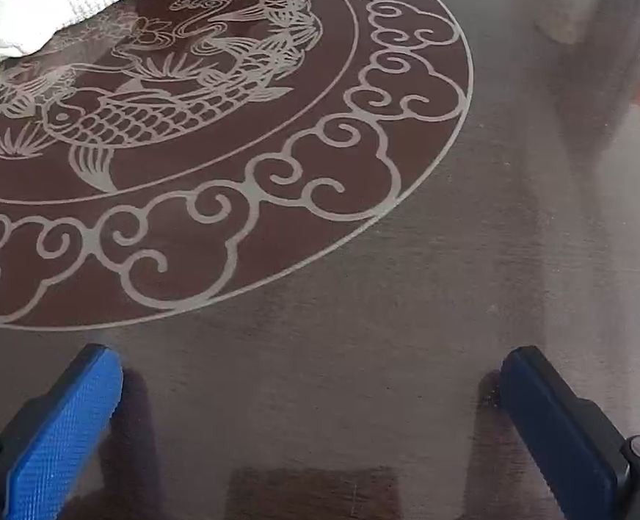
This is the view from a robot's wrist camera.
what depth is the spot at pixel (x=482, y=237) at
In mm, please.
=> 139 millimeters
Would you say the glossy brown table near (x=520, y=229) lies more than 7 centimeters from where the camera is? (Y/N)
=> Y
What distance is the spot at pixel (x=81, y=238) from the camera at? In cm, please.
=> 13.7 centimeters
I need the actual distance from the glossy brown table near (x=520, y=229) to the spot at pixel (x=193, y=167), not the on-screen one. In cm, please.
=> 11.5 centimeters
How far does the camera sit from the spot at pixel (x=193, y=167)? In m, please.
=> 0.153 meters
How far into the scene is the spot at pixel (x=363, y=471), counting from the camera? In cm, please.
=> 10.4 centimeters
